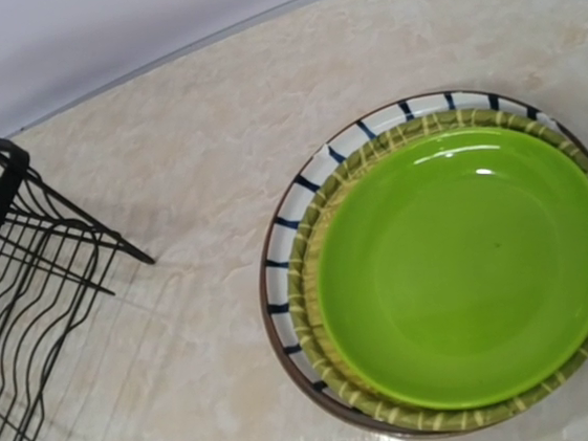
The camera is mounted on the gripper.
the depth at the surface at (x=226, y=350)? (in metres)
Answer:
~0.356 m
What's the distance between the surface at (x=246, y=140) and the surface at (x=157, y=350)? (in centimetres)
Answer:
~18.2 cm
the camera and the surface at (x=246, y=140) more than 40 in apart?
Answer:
No
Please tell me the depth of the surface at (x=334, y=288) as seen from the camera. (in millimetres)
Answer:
~286 mm
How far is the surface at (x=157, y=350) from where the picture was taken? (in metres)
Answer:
~0.385 m
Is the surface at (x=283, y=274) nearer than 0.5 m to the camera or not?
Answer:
Yes
